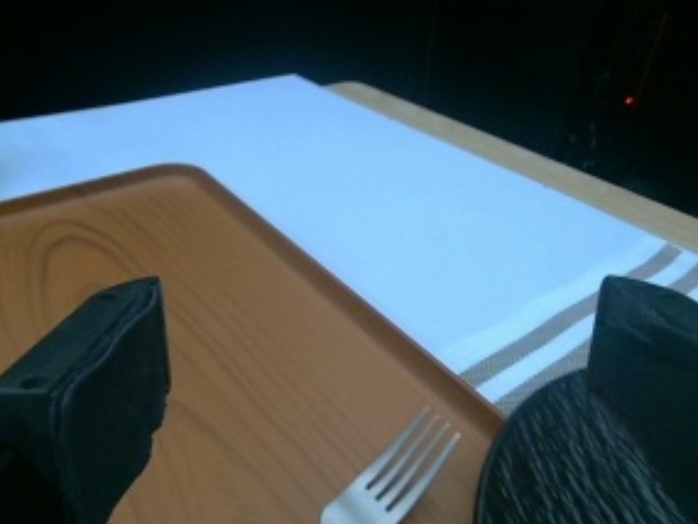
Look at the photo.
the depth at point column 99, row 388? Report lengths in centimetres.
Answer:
Approximately 6.8 cm.
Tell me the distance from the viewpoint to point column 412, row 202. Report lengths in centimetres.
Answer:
43.1 cm from the camera.
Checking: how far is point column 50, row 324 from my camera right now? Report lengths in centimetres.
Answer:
28.6 cm, roughly.
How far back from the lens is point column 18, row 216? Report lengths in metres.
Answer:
Roughly 0.380 m from the viewpoint.
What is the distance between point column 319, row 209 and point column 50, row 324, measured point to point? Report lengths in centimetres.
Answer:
Estimated: 20.5 cm.
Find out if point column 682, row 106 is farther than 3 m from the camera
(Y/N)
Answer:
N
